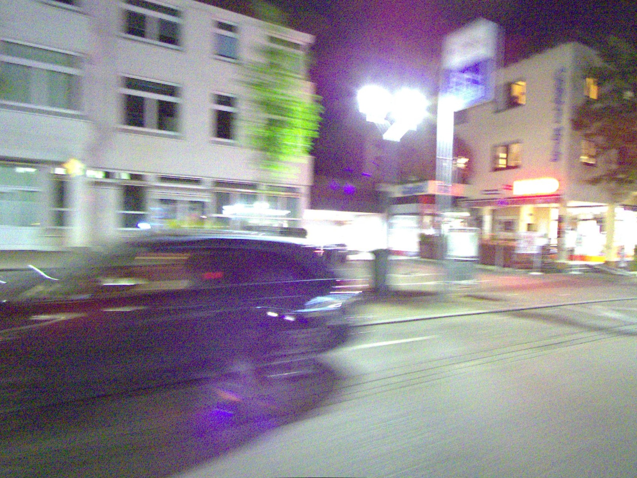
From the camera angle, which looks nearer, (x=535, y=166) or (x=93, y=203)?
(x=93, y=203)

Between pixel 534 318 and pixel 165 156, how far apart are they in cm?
1578

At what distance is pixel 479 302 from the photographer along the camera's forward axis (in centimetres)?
862

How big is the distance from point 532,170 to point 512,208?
4652mm

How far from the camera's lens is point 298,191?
21028 mm

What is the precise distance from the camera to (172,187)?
17.8 metres

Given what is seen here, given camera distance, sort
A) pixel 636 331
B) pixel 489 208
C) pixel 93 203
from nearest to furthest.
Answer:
pixel 636 331, pixel 93 203, pixel 489 208

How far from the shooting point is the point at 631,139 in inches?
559

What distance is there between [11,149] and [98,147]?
2.88m

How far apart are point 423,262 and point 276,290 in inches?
585

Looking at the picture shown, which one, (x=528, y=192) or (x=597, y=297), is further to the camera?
(x=528, y=192)

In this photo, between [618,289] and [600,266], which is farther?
[600,266]

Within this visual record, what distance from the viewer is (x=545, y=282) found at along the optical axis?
1264 centimetres

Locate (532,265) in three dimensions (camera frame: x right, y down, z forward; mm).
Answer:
(9125, 1107, 16627)

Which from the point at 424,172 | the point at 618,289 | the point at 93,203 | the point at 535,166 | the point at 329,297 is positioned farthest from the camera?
the point at 424,172

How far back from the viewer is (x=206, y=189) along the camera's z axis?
18.4 metres

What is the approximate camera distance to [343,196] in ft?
73.5

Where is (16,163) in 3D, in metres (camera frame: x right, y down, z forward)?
(-11.92, -2.87, 15.59)

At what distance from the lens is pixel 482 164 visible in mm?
21577

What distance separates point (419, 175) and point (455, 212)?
11.1ft

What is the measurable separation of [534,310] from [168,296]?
7.60 meters

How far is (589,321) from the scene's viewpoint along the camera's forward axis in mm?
7322

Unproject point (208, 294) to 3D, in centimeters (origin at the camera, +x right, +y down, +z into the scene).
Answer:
(-101, 48, 360)
